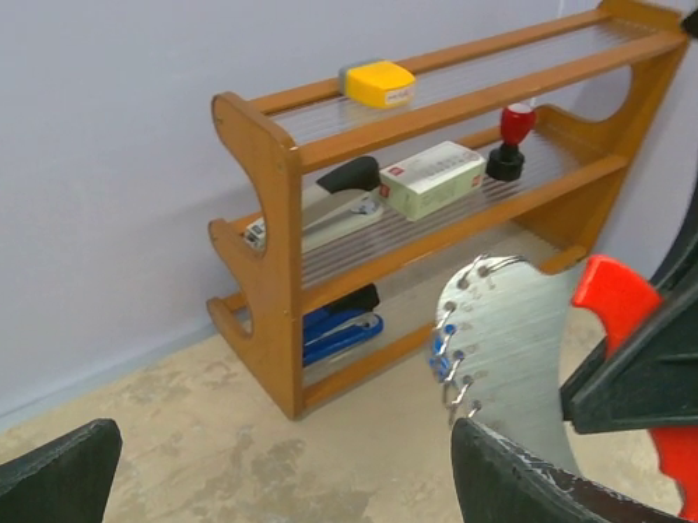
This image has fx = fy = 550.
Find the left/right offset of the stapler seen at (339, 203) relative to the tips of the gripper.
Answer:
right by 3.5 centimeters
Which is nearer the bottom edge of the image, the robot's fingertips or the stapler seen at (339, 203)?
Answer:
the robot's fingertips
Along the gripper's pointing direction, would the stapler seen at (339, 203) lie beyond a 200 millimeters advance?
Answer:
yes
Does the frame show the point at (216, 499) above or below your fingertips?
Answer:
below
